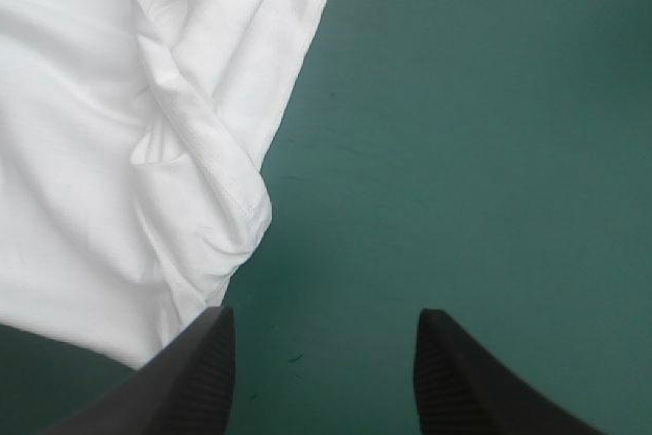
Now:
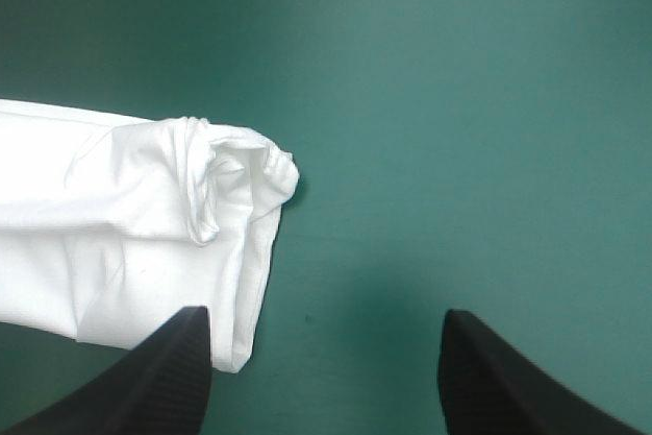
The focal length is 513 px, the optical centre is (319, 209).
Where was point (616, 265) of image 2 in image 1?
[598, 102]
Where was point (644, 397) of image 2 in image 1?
[595, 212]
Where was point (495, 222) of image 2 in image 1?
[513, 44]
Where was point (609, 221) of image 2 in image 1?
[601, 64]
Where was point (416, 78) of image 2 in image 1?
out of view
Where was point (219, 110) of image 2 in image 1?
out of view
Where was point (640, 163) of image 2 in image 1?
[634, 21]
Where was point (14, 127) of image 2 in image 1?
out of view
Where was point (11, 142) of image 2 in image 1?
out of view
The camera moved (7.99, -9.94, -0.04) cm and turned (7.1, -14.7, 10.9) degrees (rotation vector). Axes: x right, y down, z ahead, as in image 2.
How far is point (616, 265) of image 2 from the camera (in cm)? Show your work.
Same point in image 1: (598, 102)
Lens distortion: small
With the camera's turn undone = (598, 102) rotated by (-7.1, 14.7, -10.9) degrees = (763, 80)
Parallax in y = 80 - 265 = -185 px
Pixels from centre = 80 - 209 = -129 px
Depth = (focal length * move down - pixels from centre * move ahead) / parallax = (513 * (-9.94) - (-129) * (-0.04)) / (-185) = (-5099.22 - 5.16) / (-185) = -5104.38 / (-185) = 27.6 cm
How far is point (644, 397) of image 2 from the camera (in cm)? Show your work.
Same point in image 1: (595, 212)
Lens distortion: small
With the camera's turn undone = (595, 212) rotated by (-7.1, 14.7, -10.9) degrees = (798, 205)
Parallax in y = 205 - 397 = -192 px
Pixels from centre = 205 - 209 = -4 px
Depth = (focal length * move down - pixels from centre * move ahead) / parallax = (513 * (-9.94) - (-4) * (-0.04)) / (-192) = (-5099.22 - 0.16) / (-192) = -5099.38 / (-192) = 26.6 cm
